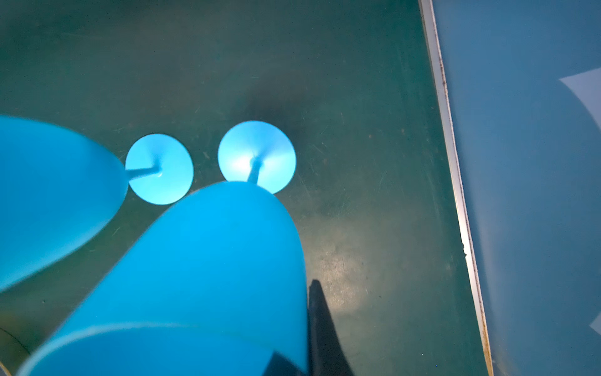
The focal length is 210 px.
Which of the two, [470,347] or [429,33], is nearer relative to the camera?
[429,33]

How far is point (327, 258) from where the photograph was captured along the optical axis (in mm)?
257

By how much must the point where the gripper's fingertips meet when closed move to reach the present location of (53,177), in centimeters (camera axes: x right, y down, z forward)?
(-12.0, -4.8, 0.8)

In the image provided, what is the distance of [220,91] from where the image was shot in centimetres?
22.8

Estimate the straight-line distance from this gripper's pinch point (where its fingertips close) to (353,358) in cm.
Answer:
26.6

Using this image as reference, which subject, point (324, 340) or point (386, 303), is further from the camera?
point (386, 303)

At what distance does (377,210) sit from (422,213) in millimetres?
56

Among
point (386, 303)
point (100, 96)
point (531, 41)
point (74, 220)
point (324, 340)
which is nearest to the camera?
point (324, 340)

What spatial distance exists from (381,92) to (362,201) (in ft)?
0.385

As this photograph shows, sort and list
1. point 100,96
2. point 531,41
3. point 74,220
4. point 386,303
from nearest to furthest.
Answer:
point 74,220
point 531,41
point 100,96
point 386,303

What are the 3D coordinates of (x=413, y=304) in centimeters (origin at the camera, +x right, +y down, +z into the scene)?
(14.2, 15.9, 27.1)

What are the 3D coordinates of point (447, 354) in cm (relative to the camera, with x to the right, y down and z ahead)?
(19.6, 23.1, 28.6)

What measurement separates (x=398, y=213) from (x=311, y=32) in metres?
0.215

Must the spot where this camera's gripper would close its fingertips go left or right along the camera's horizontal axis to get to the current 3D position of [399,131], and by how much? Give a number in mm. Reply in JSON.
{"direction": "right", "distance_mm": 111}

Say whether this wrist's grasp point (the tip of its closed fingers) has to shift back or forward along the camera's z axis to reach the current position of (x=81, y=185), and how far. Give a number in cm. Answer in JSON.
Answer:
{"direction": "forward", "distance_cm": 2.1}

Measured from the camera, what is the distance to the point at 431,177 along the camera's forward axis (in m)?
0.249

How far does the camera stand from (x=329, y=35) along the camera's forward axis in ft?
0.734

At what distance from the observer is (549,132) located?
0.204 metres

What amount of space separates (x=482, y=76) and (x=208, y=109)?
31.3 cm

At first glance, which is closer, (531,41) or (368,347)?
(531,41)

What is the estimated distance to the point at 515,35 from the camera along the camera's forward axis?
208 mm

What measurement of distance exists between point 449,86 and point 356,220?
7.83 inches

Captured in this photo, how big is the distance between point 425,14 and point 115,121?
13.91 inches

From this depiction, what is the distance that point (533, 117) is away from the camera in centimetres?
21.3

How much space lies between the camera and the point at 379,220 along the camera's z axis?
253mm

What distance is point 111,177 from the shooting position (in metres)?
0.136

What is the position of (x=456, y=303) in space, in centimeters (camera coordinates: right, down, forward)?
(20.1, 16.0, 27.5)
